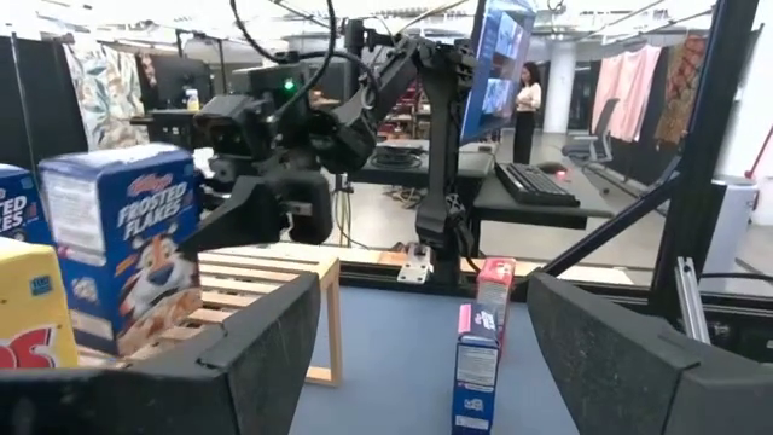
For the blue box at 476,343 versus the red box at 498,271 in the camera frame, the vertical direction is down.
The sideways direction that takes the gripper toward the blue box at 476,343 is right.
The correct sideways move for the gripper to line up with the red box at 498,271 is to the right.
